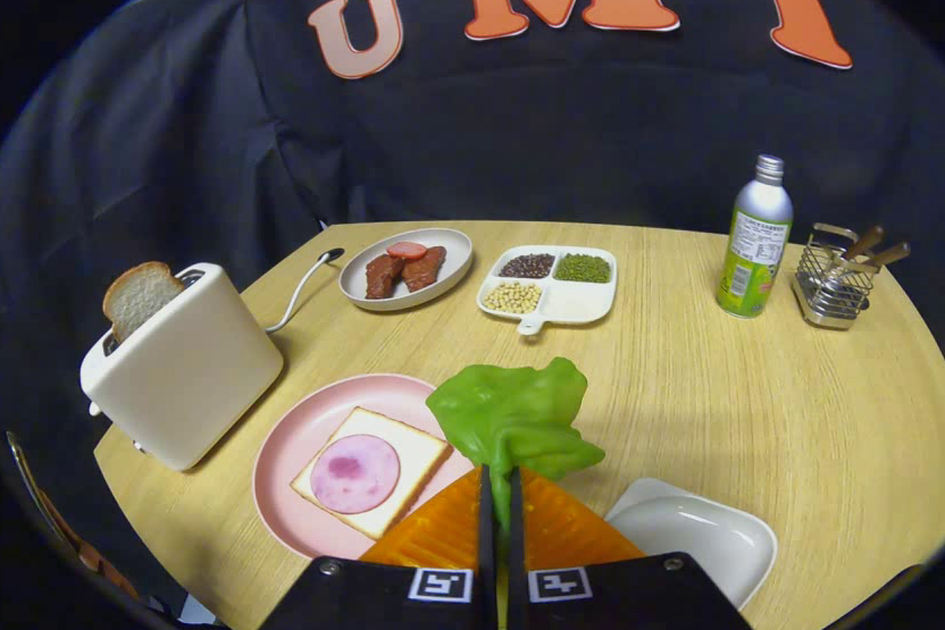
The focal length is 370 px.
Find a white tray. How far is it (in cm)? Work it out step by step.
Position in the image: (576, 302)
Edge pixels: (477, 290), (615, 290)
Apparent span = 615 - 477 = 138 px
Physical span ~ 16.5 cm
Depth = focal length * physical span / apparent span = 370 * 16.5 / 138 = 44.2 cm
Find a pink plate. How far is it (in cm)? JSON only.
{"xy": [389, 393], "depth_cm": 33.2}
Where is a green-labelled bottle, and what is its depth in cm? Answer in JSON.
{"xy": [762, 217], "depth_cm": 28.1}
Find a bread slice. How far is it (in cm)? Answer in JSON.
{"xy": [419, 447], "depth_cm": 27.1}
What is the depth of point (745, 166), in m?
0.470
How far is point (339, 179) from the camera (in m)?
0.996
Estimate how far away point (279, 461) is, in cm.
27.0
